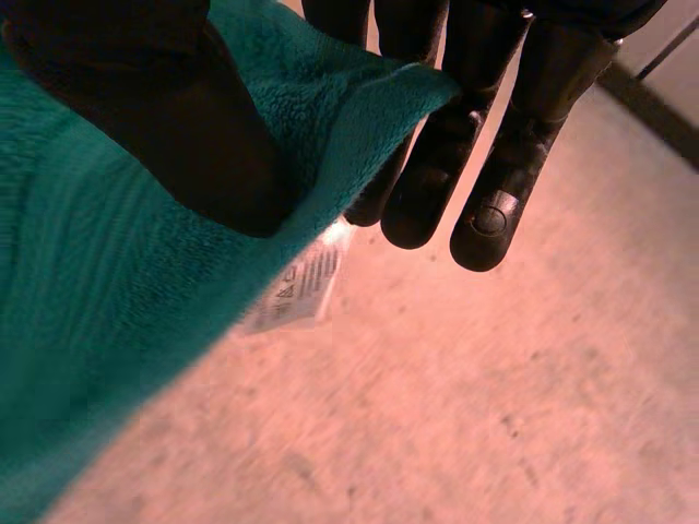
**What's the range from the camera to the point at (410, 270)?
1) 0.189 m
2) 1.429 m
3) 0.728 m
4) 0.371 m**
3

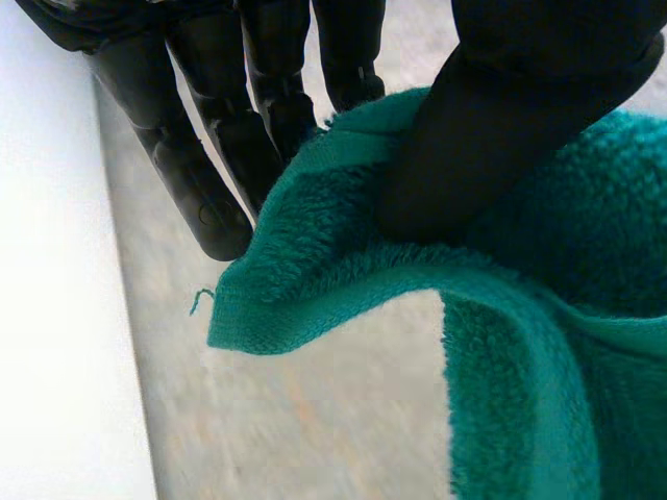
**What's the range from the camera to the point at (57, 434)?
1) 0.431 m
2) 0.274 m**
1

